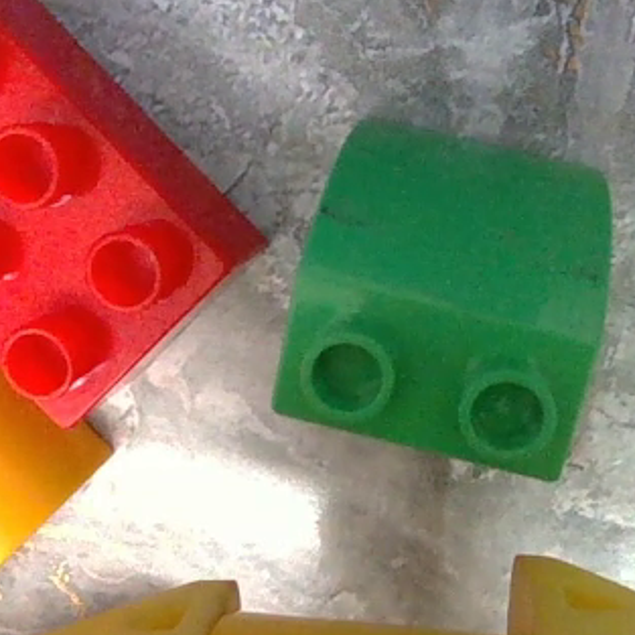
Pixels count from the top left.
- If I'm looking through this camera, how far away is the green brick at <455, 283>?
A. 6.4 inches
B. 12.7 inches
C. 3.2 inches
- C
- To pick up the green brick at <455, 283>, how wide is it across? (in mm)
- 31 millimeters
